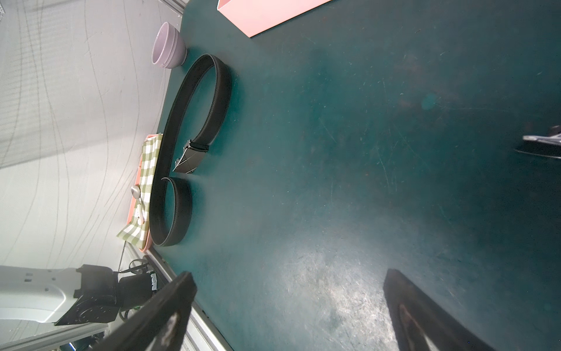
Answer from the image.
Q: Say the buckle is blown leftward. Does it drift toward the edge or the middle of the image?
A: The edge.
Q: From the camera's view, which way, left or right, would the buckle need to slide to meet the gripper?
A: Right.
